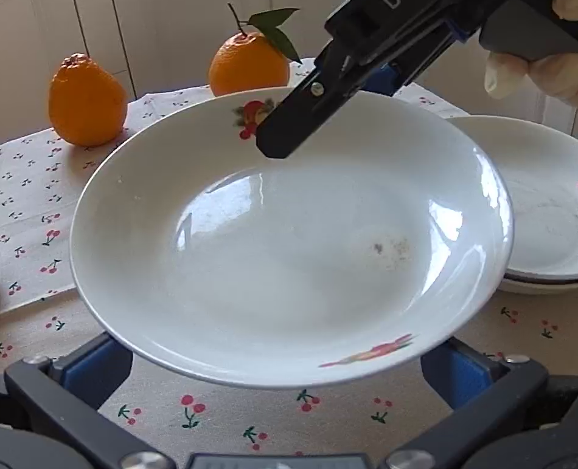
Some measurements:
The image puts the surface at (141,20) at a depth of 36.8 in.
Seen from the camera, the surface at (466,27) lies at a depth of 6.8 in.
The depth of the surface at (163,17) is 37.5 in.
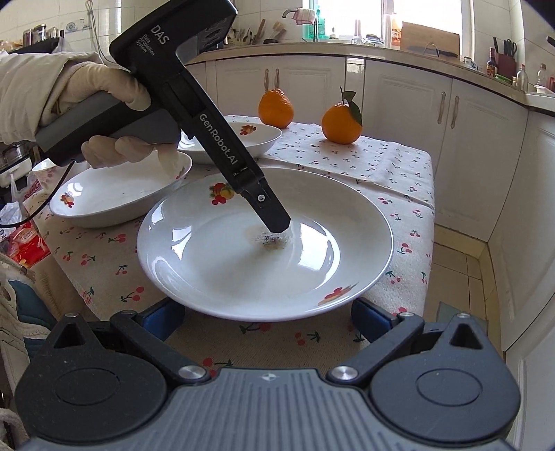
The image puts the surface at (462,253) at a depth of 39.8 in.
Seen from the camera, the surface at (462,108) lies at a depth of 28.4 in.
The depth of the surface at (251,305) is 5.7 in.
